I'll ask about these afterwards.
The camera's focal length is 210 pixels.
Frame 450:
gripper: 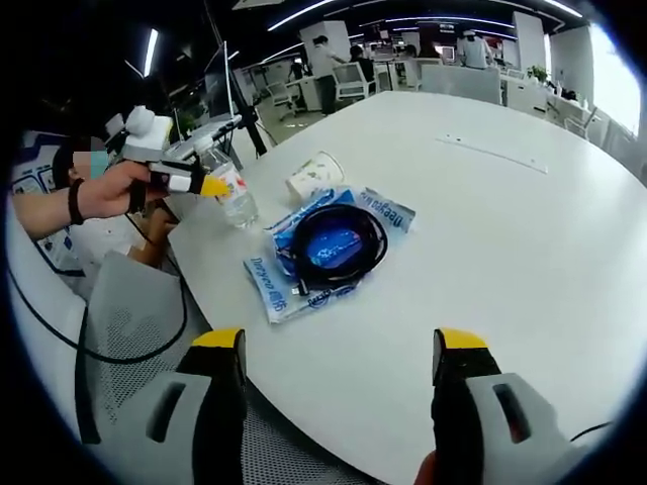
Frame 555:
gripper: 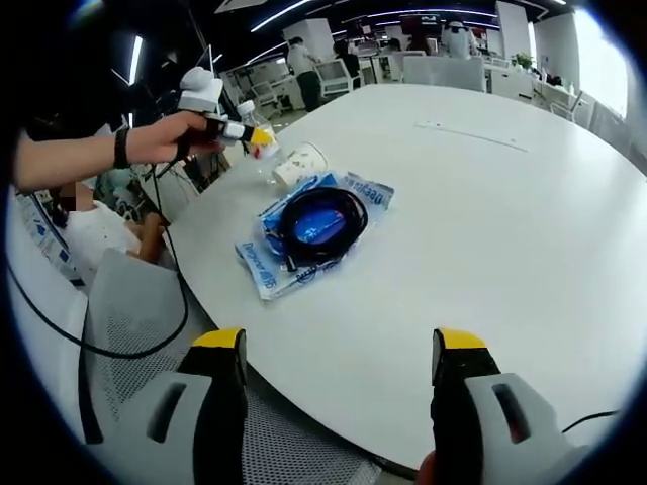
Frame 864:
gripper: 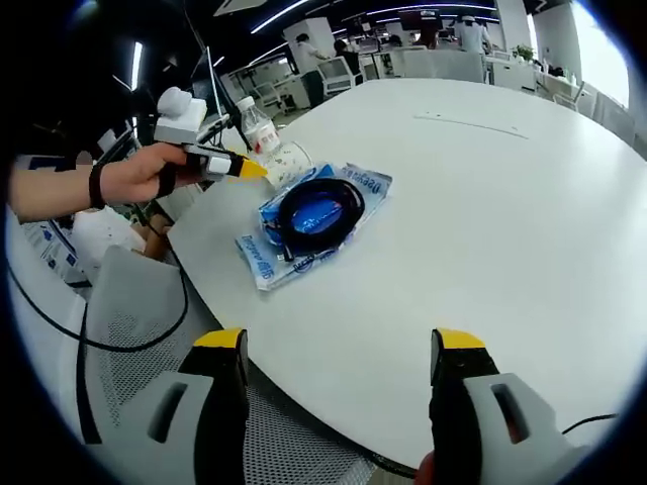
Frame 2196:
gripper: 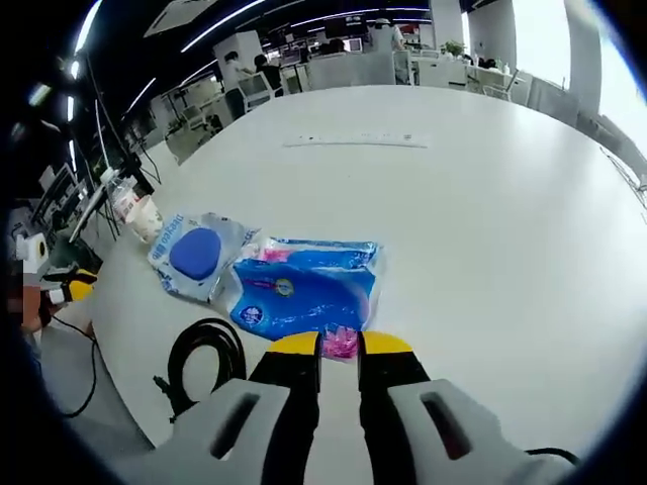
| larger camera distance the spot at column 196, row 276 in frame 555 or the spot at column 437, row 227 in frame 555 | the spot at column 196, row 276 in frame 555 |
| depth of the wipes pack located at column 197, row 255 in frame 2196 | 24.0 cm |
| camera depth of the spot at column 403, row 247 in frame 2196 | 20.9 cm |
